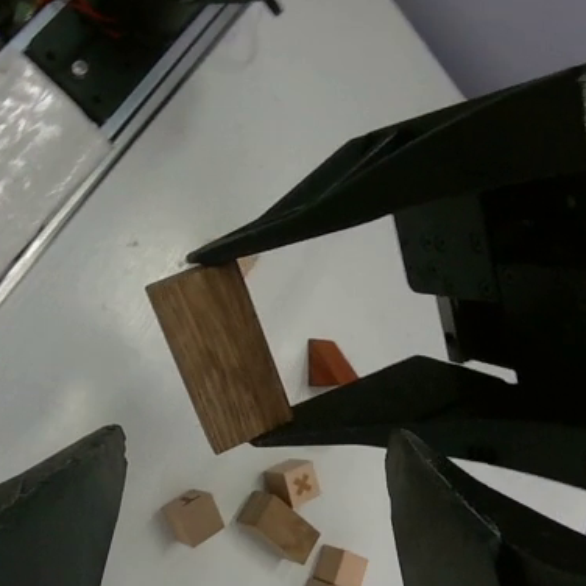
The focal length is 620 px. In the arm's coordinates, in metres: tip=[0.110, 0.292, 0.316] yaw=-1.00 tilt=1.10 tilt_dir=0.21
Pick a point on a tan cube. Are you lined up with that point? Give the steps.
Tan cube: pixel (192, 513)
Spot straight below the gripper: (8, 436)
Gap right in the image ~ 0.122 m
Gap up in the image ~ -0.054 m
Image right, in the arm's axes = (cos(yaw), sin(yaw)) = (cos(-1.00), sin(-1.00)) = (0.540, -0.841)
Image up, in the arm's axes = (-sin(yaw), cos(yaw)) = (0.841, 0.540)
Move = gap right * image right + gap up * image up = 0.122 * (0.540, -0.841) + (-0.054) * (0.841, 0.540) = (0.020, -0.132) m
Target = tip + move = (0.110, 0.292) + (0.020, -0.132) = (0.130, 0.160) m
Length of the move = sqrt(0.020**2 + (-0.132)**2) = 0.134 m
Lined up (within 0.02 m)? 0.134 >= 0.02, so no
